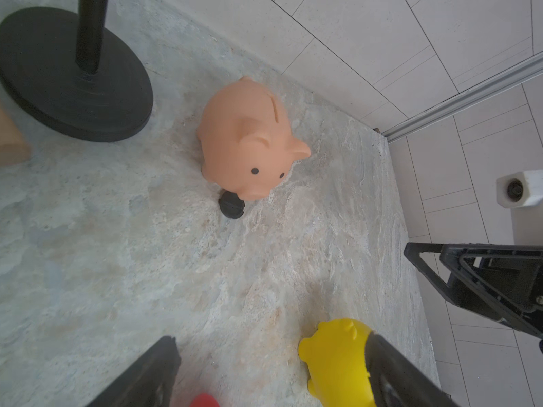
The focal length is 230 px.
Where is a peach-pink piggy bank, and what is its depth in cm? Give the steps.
Position in the image: (250, 146)
Edge pixels: (208, 103), (281, 180)
Apparent size = sqrt((281 - 208)**2 + (180 - 103)**2) = 106 px
Real size ~ 10.4 cm
Depth = focal length * real size / apparent size = 230 * 10.4 / 106 = 22.6 cm
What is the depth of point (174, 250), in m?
0.234
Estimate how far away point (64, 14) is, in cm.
20.3
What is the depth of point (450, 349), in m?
0.624
